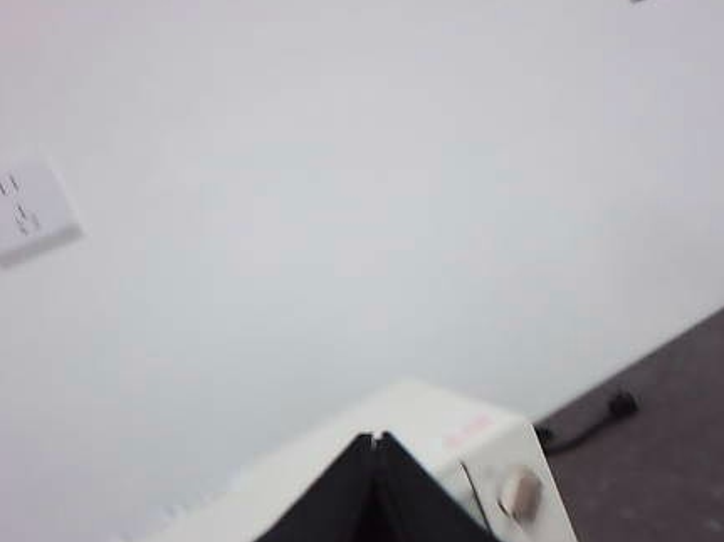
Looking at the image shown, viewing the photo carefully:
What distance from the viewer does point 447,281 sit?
3.180 ft

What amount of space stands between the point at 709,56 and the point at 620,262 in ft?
1.069

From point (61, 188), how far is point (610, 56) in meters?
0.719

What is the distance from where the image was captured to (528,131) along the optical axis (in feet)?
3.285

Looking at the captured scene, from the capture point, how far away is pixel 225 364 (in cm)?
87.2

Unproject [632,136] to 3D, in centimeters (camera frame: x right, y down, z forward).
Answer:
(37.3, -18.5, 106.0)

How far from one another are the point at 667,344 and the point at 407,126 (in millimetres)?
492

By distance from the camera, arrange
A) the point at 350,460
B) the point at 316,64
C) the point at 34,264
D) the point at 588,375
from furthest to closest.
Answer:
the point at 588,375 → the point at 316,64 → the point at 34,264 → the point at 350,460

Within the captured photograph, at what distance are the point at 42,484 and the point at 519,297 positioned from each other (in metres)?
0.613

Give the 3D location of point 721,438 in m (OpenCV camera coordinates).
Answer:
(0.384, 0.180, 0.807)

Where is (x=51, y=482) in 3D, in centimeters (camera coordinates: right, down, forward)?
(-32.8, 22.4, 80.5)

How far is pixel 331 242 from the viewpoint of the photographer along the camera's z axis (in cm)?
91.4

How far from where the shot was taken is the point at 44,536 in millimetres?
803

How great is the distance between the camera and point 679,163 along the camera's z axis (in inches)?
42.97

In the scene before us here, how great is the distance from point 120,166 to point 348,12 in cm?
32.2

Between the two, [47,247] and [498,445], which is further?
[47,247]

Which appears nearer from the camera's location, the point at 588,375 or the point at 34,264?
the point at 34,264

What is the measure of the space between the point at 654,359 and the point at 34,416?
789 mm

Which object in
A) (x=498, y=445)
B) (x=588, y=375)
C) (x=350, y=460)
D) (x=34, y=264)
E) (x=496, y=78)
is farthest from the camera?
(x=588, y=375)

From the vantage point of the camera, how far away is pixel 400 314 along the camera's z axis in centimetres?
94.8

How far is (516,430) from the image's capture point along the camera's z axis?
1.841ft

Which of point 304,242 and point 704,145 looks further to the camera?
point 704,145

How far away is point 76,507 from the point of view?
0.814 metres
